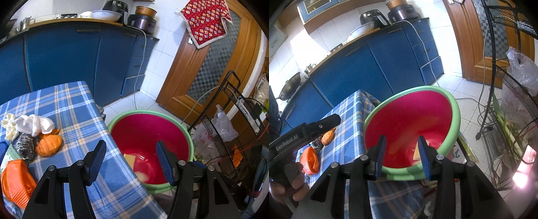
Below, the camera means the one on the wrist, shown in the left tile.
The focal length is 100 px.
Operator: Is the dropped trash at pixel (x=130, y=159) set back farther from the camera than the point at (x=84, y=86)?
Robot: Yes.
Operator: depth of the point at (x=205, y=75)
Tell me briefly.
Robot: Estimated at 0.83 metres.
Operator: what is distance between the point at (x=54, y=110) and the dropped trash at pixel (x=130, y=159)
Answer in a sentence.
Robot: It comes to 0.36 metres.
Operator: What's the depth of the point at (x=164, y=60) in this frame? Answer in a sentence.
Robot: The point at (x=164, y=60) sits about 1.07 metres away.
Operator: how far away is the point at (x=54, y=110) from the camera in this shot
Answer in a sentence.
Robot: It's about 0.21 metres away.
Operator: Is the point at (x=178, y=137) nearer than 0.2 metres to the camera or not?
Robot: No.
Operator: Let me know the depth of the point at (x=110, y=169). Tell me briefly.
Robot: 0.16 metres or so.
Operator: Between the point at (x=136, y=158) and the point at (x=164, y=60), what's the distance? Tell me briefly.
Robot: Around 1.11 metres, point to point.
